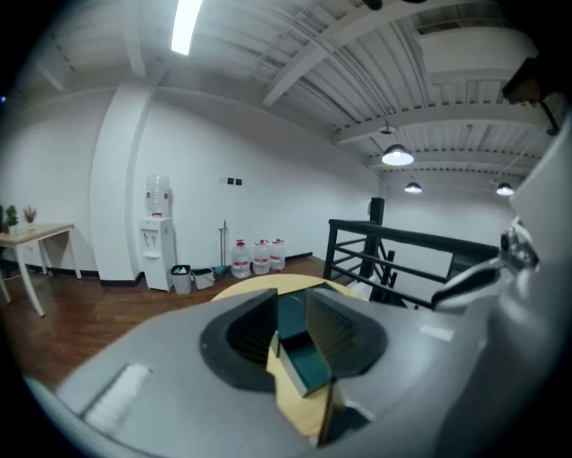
Looking at this photo, what's the depth of the surface at (167, 217)?
=> 1.14 metres
1 metre — is the surface at (223, 286) closer than that to the camera?
=> no
Find which of the surface at (310, 271) and the surface at (217, 249) lies farther from the camera.
=> the surface at (310, 271)
I want to know how far the surface at (317, 129) is from the camera.
=> 2.17 metres
Tell me the distance between the camera and the surface at (262, 262).
=> 1.84 metres
The surface at (262, 262) and the surface at (167, 217): distance?
=> 1.29 metres
